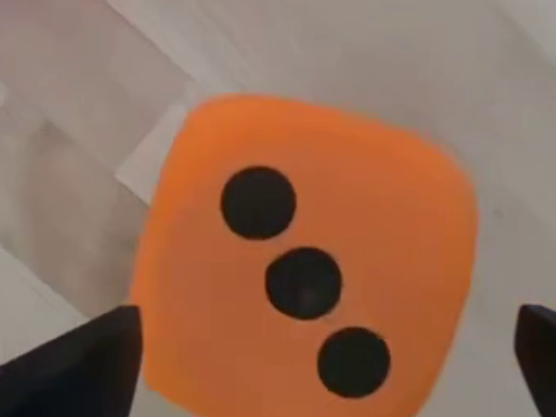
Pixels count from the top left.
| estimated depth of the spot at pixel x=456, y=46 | 19.9 centimeters |
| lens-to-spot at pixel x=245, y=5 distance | 19.7 centimeters |
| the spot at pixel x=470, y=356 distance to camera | 19.9 centimeters |
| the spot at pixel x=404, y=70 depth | 19.8 centimeters |
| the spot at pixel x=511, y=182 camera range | 19.9 centimeters |
